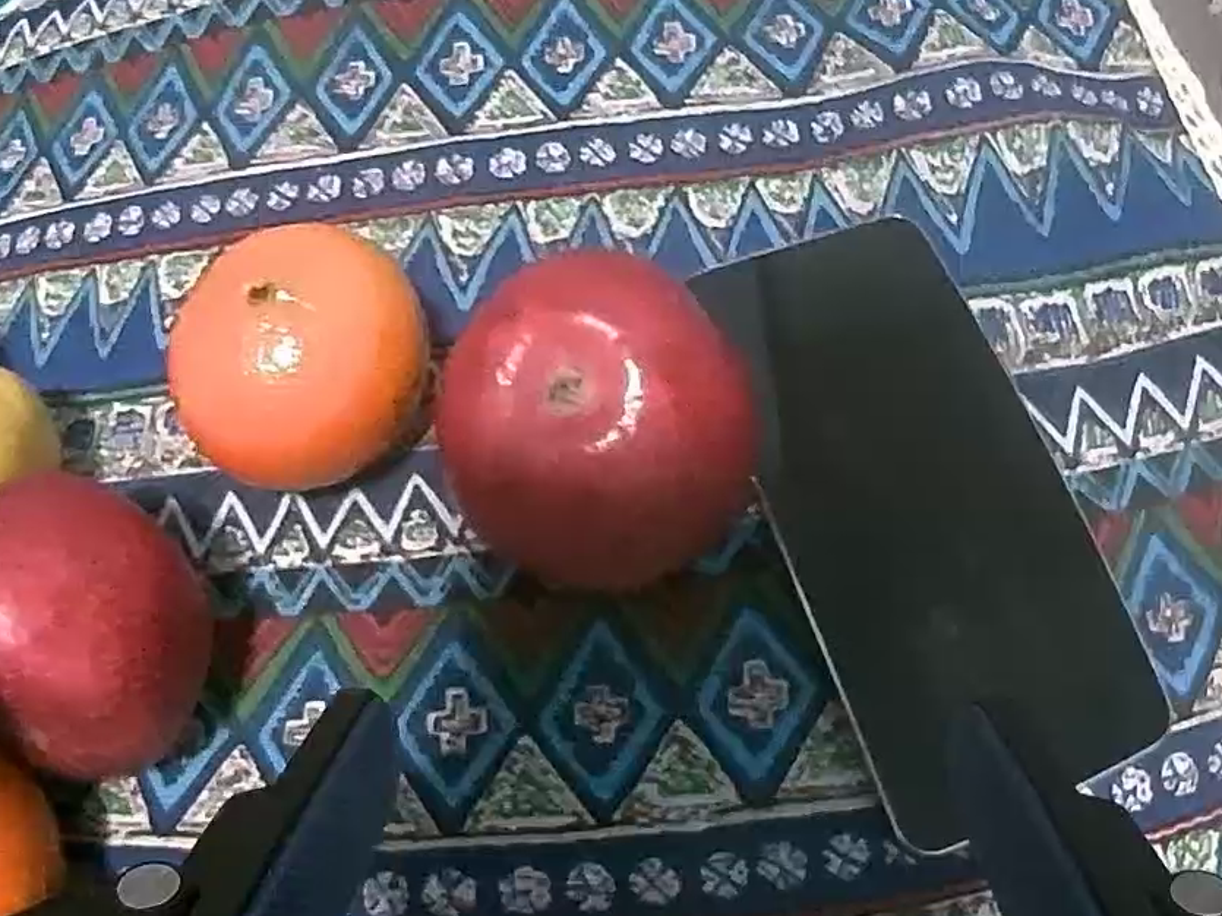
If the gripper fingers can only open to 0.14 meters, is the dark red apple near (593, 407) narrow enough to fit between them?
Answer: yes
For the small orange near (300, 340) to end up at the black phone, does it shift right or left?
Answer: right
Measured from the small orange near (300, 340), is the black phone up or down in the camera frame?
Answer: down
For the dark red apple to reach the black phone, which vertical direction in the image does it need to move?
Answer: down
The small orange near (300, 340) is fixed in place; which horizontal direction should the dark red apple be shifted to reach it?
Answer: left
